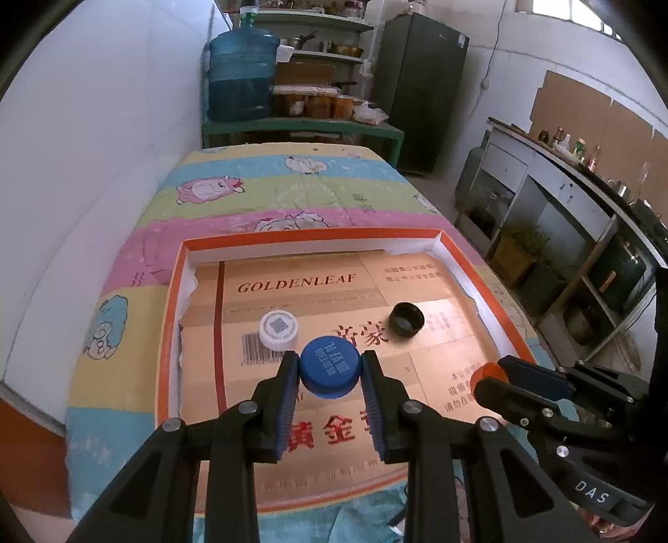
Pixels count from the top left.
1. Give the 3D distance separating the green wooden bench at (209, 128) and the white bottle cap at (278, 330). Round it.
91 cm
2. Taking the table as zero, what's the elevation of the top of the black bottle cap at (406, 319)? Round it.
2 cm
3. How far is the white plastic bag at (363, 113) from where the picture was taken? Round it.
87 cm
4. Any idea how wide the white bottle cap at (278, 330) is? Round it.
3 cm
